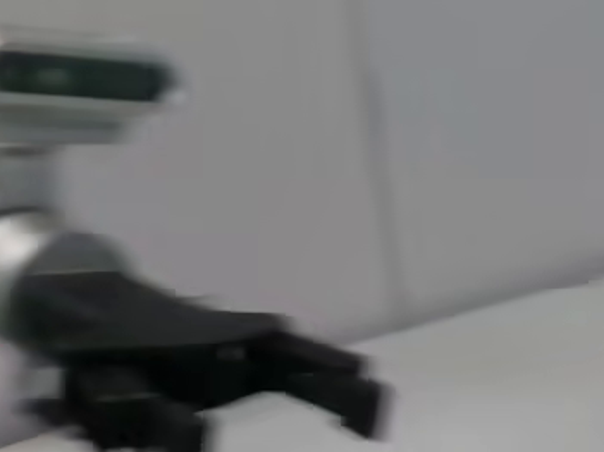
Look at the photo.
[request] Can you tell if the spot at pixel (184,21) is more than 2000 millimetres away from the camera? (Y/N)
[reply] N
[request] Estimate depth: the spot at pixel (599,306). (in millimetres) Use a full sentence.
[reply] The distance from the camera to the spot at pixel (599,306) is 859 millimetres.
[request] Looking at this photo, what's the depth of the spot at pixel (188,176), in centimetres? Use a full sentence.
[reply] Along the camera's viewing axis, the spot at pixel (188,176) is 85.9 centimetres out.
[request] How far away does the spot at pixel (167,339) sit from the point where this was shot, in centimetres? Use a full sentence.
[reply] Along the camera's viewing axis, the spot at pixel (167,339) is 43.7 centimetres out.
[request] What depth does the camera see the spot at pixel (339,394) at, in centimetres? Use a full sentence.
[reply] The camera is separated from the spot at pixel (339,394) by 45.2 centimetres.
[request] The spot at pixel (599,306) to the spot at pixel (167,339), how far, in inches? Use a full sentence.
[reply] The direct distance between the spot at pixel (599,306) and the spot at pixel (167,339) works out to 20.5 inches.
